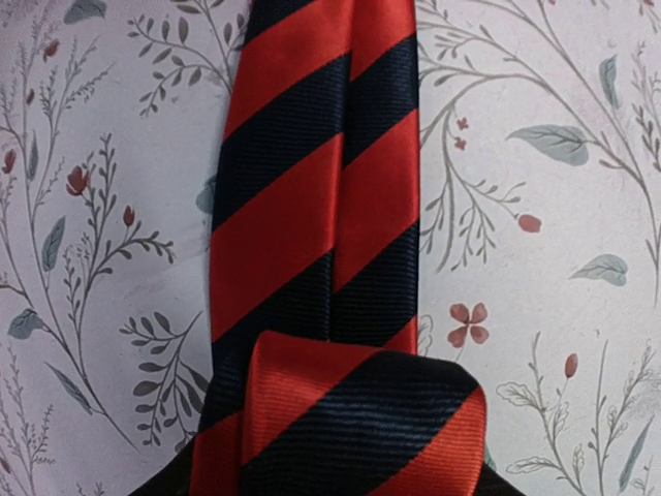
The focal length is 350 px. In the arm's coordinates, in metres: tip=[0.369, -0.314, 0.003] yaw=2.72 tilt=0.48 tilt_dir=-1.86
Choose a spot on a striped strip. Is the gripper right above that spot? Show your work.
Striped strip: pixel (373, 424)
Going straight down, the gripper lands at: (329, 416)
Offset right in the image ≈ 0.011 m
Offset up in the image ≈ 0.020 m, ignoring height (the point only appears below the landing spot because of the viewpoint)
Image right, in the arm's axes = (cos(yaw), sin(yaw)) = (cos(2.72), sin(2.72)) = (-0.912, 0.409)
Image up, in the arm's axes = (-sin(yaw), cos(yaw)) = (-0.409, -0.912)
Move = offset right × image right + offset up × image up = 0.011 × (-0.912, 0.409) + 0.020 × (-0.409, -0.912) = (-0.018, -0.014) m
Target = tip + move = (0.369, -0.314) + (-0.018, -0.014) = (0.351, -0.328) m
Length of the move = √((-0.018)² + (-0.014)²) = 0.023 m
Lined up (within 0.02 m)? 0.023 ≥ 0.02, so no
